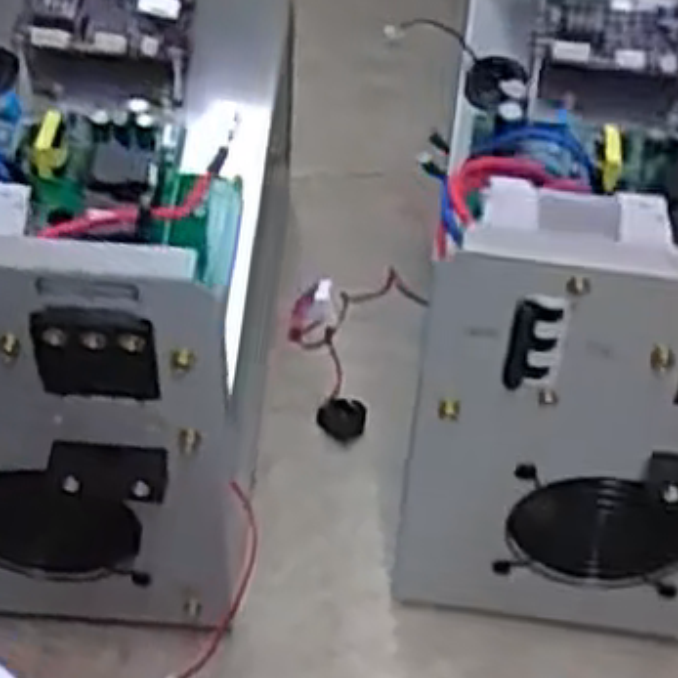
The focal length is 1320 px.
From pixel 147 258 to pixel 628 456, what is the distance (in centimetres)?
23.4

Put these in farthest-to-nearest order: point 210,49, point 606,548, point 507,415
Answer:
point 210,49 > point 606,548 > point 507,415

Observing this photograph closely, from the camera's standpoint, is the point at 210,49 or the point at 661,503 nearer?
the point at 661,503

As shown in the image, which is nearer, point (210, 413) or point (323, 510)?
point (210, 413)

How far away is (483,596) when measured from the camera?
68.7 cm

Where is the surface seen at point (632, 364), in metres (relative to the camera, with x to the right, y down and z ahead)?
(0.119, 0.010, 0.538)

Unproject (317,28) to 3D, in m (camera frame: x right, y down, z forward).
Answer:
(-0.017, -0.242, 1.038)

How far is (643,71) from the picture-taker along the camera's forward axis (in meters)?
0.71

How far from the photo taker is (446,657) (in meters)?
0.71

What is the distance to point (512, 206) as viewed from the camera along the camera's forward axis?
54.2 centimetres

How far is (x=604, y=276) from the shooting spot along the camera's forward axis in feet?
1.67

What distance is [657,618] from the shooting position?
2.222ft

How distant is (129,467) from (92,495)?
2.6 centimetres

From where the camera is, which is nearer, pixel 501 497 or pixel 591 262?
pixel 591 262

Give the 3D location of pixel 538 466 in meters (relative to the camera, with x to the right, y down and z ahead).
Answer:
(0.090, 0.058, 0.599)

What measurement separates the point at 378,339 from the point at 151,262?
0.36 meters

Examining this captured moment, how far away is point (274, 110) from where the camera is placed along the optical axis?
0.89 m

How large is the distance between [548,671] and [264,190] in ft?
1.28

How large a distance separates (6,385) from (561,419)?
0.23 meters

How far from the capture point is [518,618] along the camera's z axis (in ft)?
2.32

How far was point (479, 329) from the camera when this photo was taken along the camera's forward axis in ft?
1.77

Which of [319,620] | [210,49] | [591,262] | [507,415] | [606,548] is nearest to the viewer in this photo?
[591,262]

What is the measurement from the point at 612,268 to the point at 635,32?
28.0 cm
